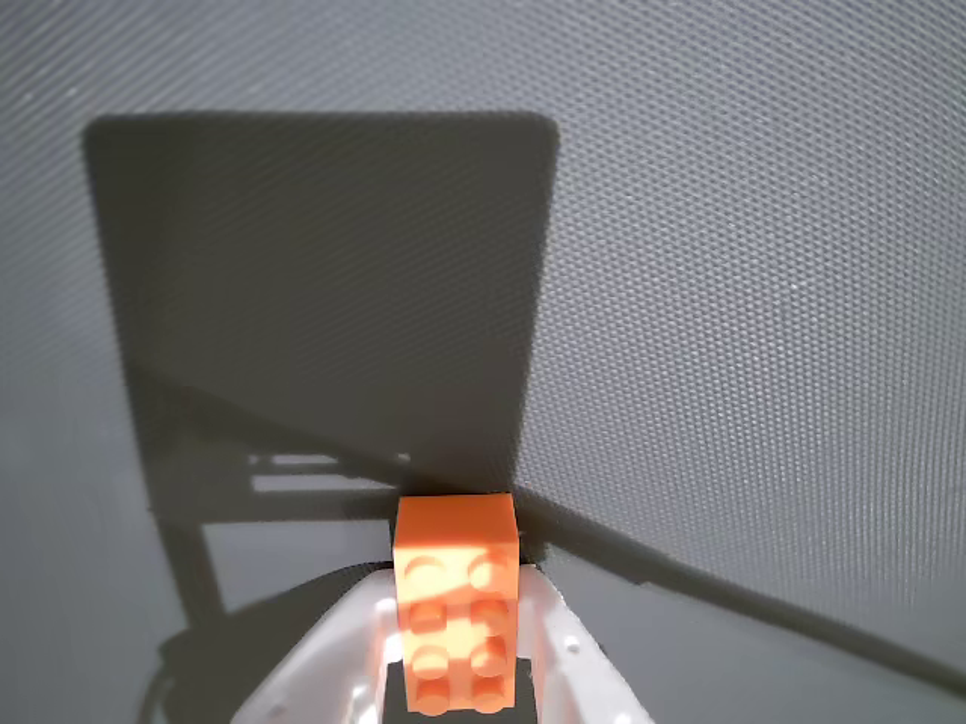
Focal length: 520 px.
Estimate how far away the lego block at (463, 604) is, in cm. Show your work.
Actual size ≈ 1.9 cm
Opposite edges: (398, 607), (517, 602)
Apparent size = √((517 - 398)² + (607 - 602)²) = 119 px
Depth = focal length · actual size / apparent size = 520 · 1.9 / 119 = 8.3 cm
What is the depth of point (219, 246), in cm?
7.5
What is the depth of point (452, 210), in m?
0.07
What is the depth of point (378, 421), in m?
0.09
